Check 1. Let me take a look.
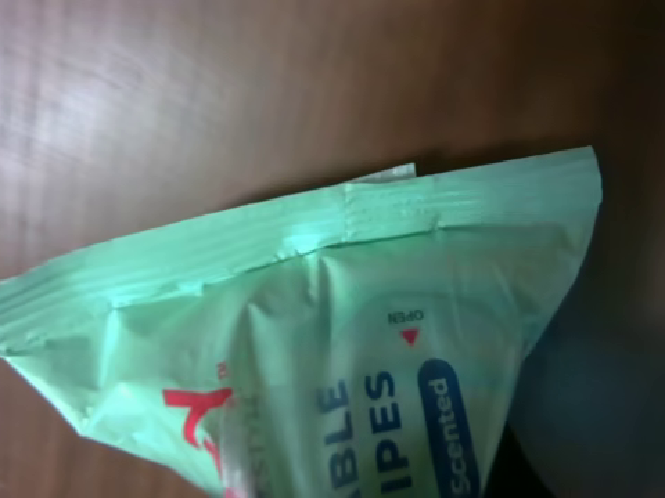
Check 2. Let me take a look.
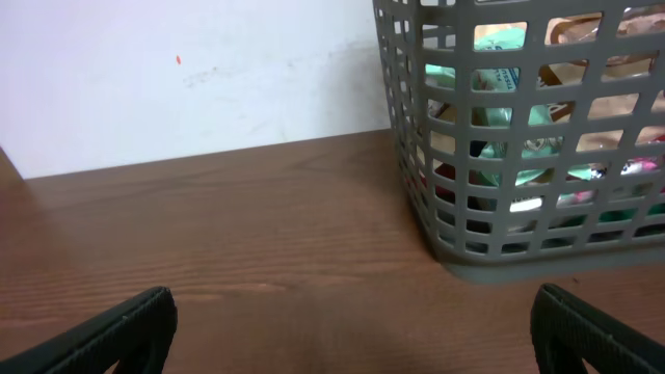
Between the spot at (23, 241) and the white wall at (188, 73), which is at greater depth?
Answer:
white wall at (188, 73)
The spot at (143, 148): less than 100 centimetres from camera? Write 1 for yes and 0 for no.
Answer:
1
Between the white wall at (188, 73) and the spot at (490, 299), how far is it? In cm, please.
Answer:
54.0
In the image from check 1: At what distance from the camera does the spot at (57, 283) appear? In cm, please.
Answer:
7.9
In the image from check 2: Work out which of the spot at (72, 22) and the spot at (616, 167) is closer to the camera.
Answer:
spot at (616, 167)
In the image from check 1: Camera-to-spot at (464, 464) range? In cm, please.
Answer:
5.9
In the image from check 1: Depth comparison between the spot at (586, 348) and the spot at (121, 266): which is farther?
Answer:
spot at (586, 348)
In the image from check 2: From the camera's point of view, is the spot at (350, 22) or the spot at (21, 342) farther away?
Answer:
spot at (350, 22)
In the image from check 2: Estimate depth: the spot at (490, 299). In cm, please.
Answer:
28.4
